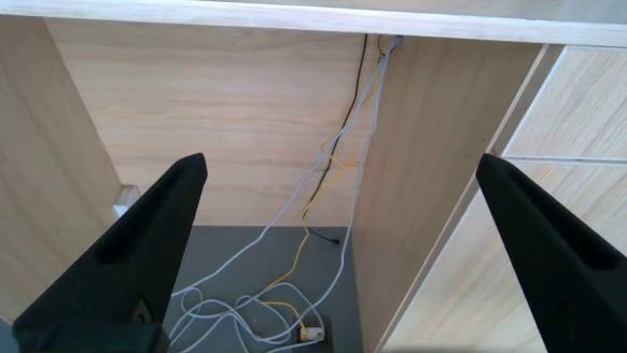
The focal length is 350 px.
(1) How distant is the spot at (94, 184) from the spot at (509, 50) in centimeters?
Solution: 98.7 centimetres
(2) How distant is the spot at (35, 194) from the spot at (304, 169) in centimeters?
Solution: 63.8 centimetres
(3) How distant is the spot at (580, 98) from the spot at (324, 330) in centimeters?
Solution: 92.2 centimetres
(4) The spot at (324, 330) or the spot at (509, 50), which one's closer?
Solution: The spot at (509, 50)
